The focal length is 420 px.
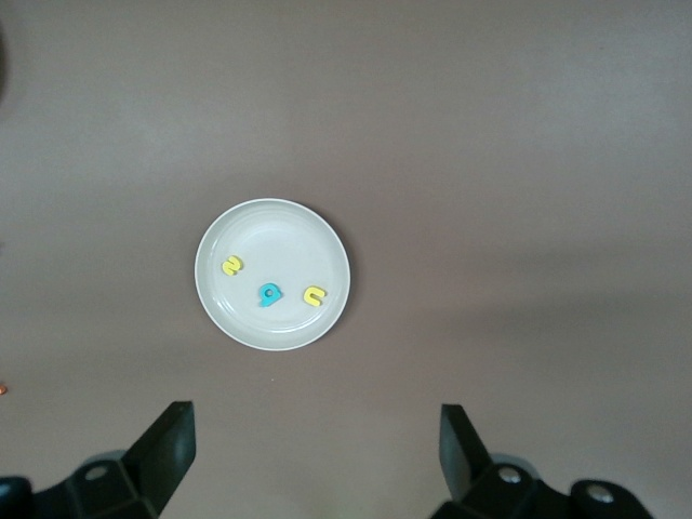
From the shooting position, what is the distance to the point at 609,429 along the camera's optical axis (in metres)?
0.570

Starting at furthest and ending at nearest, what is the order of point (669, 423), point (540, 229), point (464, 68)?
point (669, 423) > point (540, 229) > point (464, 68)

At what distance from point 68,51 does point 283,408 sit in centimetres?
53.3

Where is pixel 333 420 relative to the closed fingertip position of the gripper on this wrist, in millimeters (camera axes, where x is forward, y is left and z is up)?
(425, 11, -164)

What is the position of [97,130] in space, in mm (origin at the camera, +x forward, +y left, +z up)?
(522, 316, 165)

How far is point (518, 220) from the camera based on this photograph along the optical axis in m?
0.521

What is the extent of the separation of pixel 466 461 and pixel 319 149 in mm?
450

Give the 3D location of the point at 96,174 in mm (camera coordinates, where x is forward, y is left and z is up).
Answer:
(534, 324, 111)

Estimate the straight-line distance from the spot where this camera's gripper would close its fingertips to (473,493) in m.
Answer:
0.077

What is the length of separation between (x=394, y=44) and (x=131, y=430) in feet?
2.086

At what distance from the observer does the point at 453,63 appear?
48.8 cm

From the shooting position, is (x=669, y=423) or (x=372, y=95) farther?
(x=669, y=423)

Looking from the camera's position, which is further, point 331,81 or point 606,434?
point 606,434

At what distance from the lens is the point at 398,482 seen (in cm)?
60.4

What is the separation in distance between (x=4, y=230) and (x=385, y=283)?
1.680ft

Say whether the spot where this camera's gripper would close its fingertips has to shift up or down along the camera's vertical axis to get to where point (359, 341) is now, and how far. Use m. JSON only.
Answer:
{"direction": "down", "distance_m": 0.048}

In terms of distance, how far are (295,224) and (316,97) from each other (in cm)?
15.5

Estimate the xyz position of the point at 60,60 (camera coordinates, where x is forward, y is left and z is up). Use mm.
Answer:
(507, 353, 246)

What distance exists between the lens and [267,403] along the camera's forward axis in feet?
1.934

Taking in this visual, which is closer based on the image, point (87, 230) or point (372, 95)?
point (372, 95)

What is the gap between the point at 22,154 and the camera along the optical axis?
53.2 centimetres

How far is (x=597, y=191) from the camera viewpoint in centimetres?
50.9

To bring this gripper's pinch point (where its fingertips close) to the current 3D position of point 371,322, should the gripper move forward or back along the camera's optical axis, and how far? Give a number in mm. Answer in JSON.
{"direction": "forward", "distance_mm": 393}

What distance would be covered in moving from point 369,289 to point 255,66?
30.7 centimetres

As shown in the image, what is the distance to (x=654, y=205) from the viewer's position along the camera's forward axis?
50.9 centimetres

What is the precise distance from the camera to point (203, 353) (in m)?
0.579

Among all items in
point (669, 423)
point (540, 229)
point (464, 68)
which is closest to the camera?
point (464, 68)
